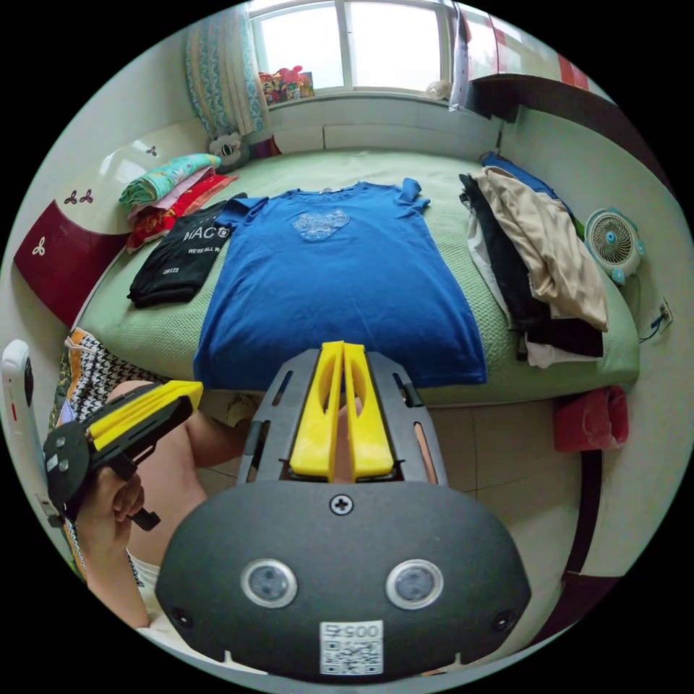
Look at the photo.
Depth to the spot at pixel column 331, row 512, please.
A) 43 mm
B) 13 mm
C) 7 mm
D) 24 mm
A) 43 mm
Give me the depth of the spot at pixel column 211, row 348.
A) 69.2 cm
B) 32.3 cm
B) 32.3 cm
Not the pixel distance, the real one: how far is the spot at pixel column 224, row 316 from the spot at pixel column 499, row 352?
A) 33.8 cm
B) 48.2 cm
B) 48.2 cm
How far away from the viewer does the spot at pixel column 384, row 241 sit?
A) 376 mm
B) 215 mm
A) 376 mm
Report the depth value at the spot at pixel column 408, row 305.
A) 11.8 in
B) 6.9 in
A) 11.8 in
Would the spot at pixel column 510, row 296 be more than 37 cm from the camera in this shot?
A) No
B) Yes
A) No
